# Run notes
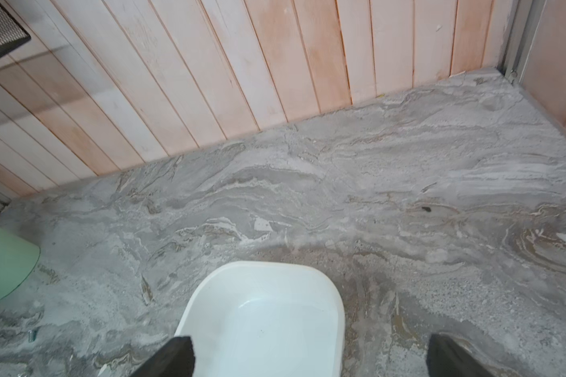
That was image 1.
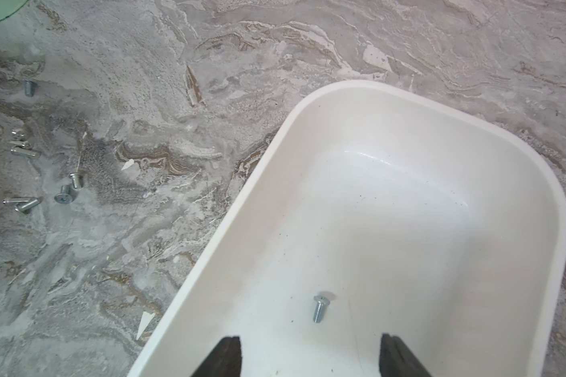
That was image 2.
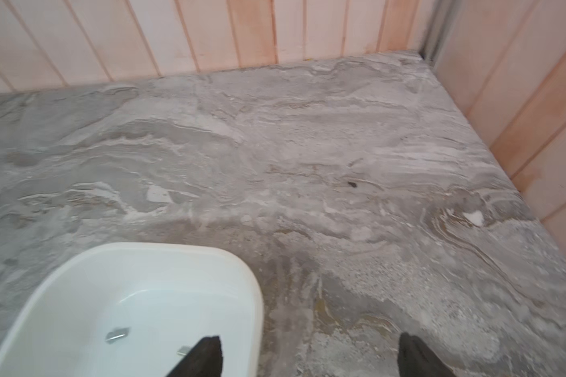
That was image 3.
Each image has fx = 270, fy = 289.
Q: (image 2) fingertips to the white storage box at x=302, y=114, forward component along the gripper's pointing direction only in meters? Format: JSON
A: {"answer_m": 0.119}
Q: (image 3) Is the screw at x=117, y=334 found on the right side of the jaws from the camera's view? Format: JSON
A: {"answer": false}
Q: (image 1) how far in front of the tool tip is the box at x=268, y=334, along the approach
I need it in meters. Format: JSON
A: {"answer_m": 0.145}
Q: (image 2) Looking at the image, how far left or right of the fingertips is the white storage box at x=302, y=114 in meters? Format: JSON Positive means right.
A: {"right_m": -0.009}
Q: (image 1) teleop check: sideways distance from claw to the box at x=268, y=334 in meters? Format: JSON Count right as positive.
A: {"right_m": -0.052}
